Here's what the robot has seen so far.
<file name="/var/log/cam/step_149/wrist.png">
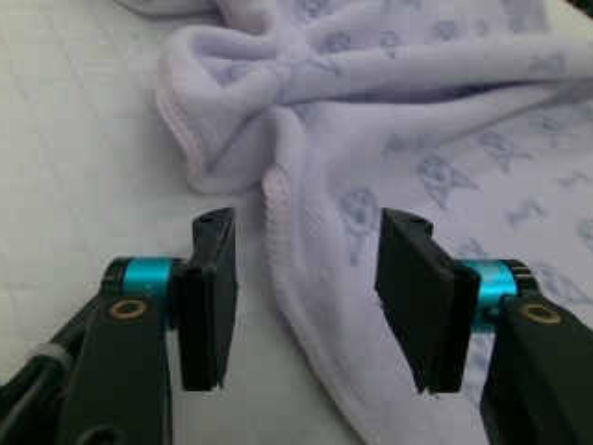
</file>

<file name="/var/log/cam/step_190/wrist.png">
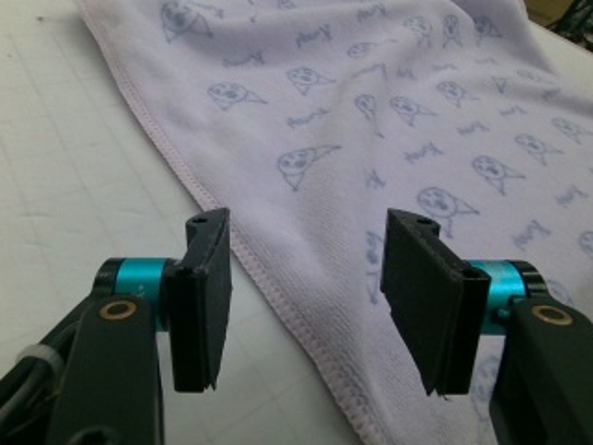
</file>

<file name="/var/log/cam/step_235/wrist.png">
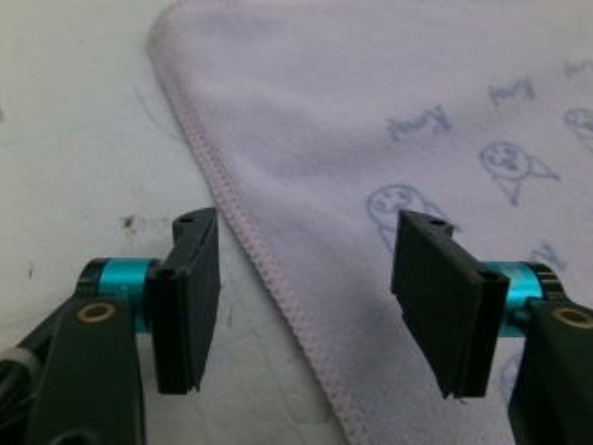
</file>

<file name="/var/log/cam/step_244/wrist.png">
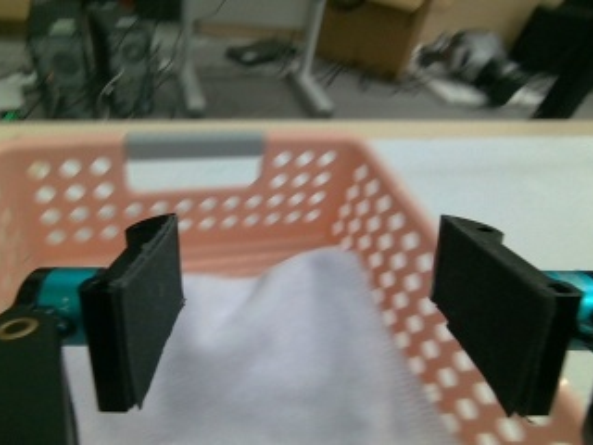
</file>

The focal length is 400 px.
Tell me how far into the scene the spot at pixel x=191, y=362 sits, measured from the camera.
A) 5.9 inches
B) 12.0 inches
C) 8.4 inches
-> C
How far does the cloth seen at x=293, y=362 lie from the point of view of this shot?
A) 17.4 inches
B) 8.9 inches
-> B
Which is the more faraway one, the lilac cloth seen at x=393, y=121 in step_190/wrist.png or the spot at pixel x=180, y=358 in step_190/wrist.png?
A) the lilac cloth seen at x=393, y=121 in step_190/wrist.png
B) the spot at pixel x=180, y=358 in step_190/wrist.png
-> A
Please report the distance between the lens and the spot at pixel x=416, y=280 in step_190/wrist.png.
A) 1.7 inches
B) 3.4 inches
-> B
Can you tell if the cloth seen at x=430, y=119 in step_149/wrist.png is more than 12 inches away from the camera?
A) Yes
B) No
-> B
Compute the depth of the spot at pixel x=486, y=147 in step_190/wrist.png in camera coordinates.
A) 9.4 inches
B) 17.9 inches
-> A
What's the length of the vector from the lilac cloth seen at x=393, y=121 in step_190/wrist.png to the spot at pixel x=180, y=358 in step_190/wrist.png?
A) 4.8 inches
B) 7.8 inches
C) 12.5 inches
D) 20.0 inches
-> B
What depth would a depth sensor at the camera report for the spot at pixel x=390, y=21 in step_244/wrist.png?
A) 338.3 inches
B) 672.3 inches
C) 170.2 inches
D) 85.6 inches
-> D
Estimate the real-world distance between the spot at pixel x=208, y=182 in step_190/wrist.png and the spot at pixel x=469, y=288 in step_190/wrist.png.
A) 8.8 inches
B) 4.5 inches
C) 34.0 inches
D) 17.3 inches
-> B
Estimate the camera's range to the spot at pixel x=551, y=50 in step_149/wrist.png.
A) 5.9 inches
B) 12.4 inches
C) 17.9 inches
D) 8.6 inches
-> D
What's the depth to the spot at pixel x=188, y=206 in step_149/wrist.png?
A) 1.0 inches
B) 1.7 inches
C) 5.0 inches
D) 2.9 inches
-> C
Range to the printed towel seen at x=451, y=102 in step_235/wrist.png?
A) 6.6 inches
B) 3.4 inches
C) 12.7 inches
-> A
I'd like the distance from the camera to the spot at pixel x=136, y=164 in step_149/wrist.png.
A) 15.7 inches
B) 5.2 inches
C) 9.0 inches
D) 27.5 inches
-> B
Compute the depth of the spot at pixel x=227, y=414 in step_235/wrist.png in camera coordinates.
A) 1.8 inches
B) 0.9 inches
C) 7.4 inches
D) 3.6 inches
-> D
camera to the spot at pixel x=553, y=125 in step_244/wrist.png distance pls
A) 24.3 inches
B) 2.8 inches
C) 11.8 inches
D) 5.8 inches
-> A
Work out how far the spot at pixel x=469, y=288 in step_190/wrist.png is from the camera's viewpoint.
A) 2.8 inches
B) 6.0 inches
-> A
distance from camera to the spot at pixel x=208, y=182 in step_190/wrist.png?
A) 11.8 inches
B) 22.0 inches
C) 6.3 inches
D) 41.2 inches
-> C
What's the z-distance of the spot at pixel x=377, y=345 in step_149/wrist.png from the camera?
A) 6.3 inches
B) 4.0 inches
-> B
